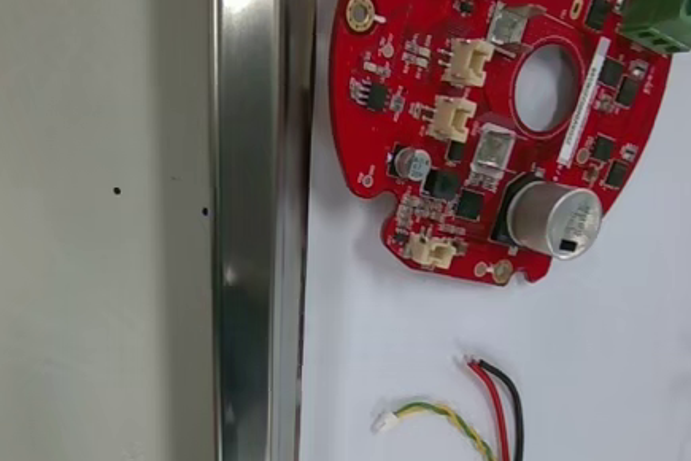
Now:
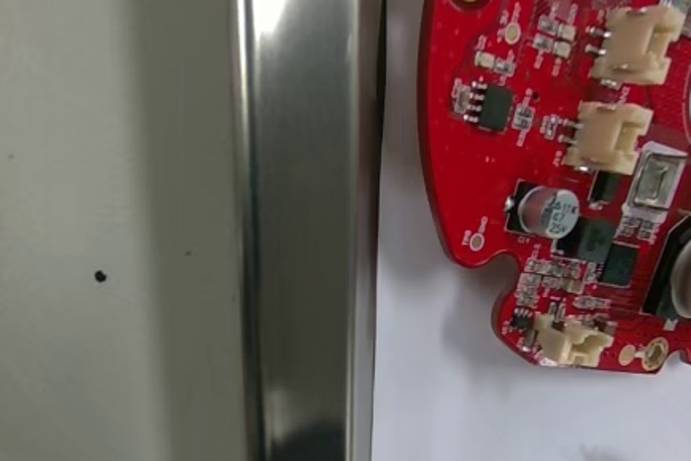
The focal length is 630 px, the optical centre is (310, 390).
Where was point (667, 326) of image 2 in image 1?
[511, 252]
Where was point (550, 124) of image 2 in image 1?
[416, 108]
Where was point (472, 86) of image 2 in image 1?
[362, 82]
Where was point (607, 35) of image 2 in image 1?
[451, 55]
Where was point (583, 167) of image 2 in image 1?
[439, 137]
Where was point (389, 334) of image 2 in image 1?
[315, 244]
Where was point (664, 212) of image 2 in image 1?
[501, 171]
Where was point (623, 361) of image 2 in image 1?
[478, 273]
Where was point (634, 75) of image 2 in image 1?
[463, 80]
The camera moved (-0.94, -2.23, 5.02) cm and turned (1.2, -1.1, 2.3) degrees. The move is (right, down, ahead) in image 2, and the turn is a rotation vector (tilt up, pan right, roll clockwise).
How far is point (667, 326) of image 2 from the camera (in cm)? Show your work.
Match in image 1: (511, 252)
Lens distortion: small
Corrected for the turn = (511, 252) rotated by (-1.2, 1.1, -2.3) degrees = (518, 257)
Shift in x = 518 - 667 = -149 px
Pixels from centre = 518 - 310 = 208 px
Depth = (focal length * move right - pixels from centre * move ahead) / shift = (630 * (-0.94) - 208 * 5.02) / (-149) = (-592.2 - 1044.16) / (-149) = -1636.36 / (-149) = 11.0 cm
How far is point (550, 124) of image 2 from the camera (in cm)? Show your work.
Match in image 1: (416, 108)
Lens distortion: small
Corrected for the turn = (416, 108) rotated by (-1.2, 1.1, -2.3) degrees = (416, 119)
Shift in x = 416 - 550 = -134 px
Pixels from centre = 416 - 310 = 106 px
Depth = (focal length * move right - pixels from centre * move ahead) / shift = (630 * (-0.94) - 106 * 5.02) / (-134) = (-592.2 - 532.12) / (-134) = -1124.32 / (-134) = 8.4 cm
